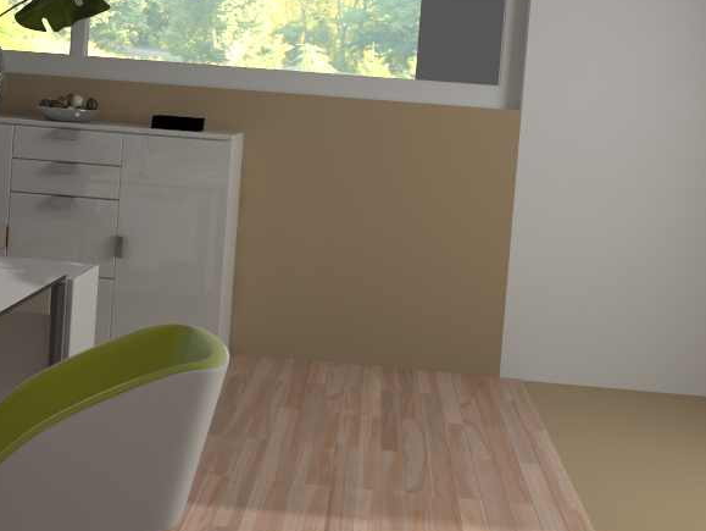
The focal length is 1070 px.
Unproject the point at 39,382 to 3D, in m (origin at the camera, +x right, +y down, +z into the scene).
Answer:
(-0.66, 0.24, 2.28)

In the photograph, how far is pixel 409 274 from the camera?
208 inches

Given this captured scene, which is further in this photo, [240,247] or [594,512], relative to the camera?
[240,247]

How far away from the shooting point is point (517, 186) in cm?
520

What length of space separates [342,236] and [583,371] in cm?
134

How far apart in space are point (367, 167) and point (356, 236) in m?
0.34

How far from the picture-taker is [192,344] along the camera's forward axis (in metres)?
2.28

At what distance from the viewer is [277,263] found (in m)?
5.30

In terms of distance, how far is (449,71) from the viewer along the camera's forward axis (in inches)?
206

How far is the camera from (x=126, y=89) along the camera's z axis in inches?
204

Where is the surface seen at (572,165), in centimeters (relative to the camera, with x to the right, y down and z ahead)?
(106, -48, 518)

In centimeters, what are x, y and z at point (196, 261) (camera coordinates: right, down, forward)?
(-71, -2, 492)

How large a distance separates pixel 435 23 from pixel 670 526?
2621 mm

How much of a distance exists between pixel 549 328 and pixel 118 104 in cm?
237

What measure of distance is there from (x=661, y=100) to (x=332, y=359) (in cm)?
202

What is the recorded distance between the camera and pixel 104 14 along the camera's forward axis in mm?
5231

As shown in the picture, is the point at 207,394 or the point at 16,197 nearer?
the point at 207,394

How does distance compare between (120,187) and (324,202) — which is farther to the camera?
(324,202)

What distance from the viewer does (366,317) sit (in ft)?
17.5

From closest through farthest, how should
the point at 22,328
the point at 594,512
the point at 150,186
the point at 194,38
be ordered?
the point at 22,328 < the point at 594,512 < the point at 150,186 < the point at 194,38

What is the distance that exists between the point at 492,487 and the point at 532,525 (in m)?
0.32

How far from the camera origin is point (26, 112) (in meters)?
5.21

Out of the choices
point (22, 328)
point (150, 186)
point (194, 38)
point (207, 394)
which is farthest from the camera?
point (194, 38)
